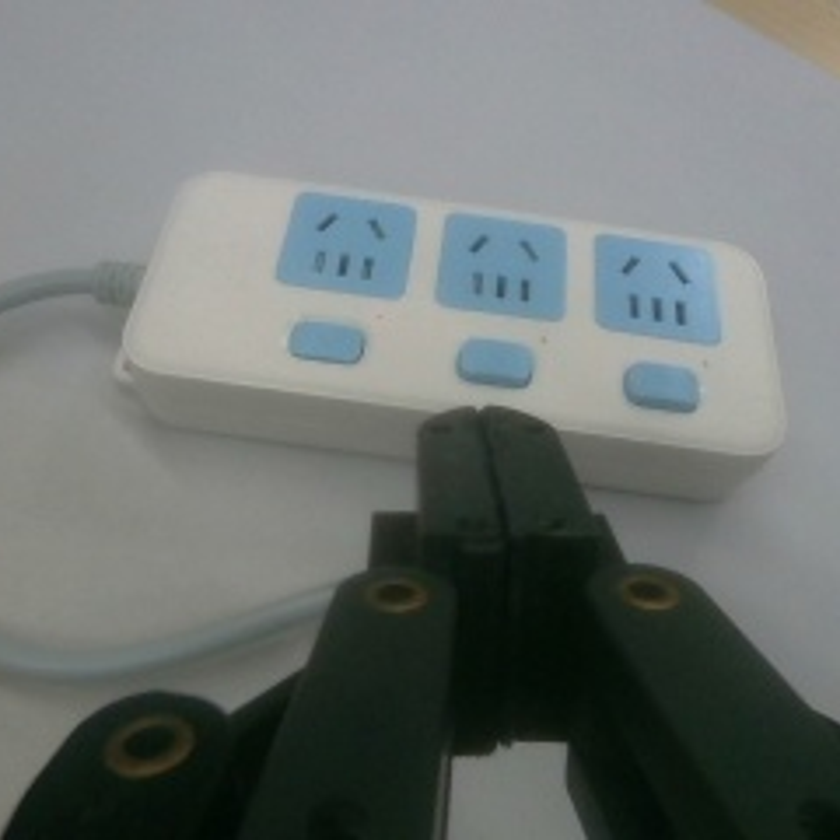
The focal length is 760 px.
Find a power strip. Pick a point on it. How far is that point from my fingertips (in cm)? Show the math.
Where the fingertips would meet: at (471, 464), depth: about 11.2 cm
Power strip: at (348, 309), depth: about 19.6 cm
Forward = object depth - fingertip depth = 19.6 - 11.2 = 8.4 cm
Right of the fingertips: about -2.5 cm
Down from the fingertips: about -3.5 cm
Distance = sqrt(forward^2 + right^2 + down^2) = sqrt(8.4^2 + (-2.5)^2 + (-3.5)^2) = 9.4 cm
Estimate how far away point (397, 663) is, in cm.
6.4
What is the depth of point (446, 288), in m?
0.20
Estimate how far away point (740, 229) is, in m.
0.26
